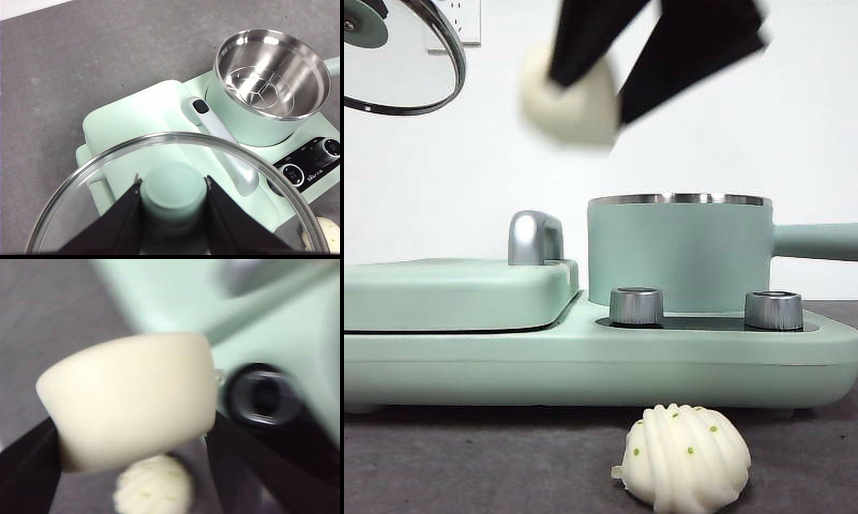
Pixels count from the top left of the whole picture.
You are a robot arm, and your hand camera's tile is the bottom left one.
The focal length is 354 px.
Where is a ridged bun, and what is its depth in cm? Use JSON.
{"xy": [153, 490], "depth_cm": 25.0}
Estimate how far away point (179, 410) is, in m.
0.099
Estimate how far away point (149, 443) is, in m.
0.097
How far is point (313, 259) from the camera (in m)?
0.223
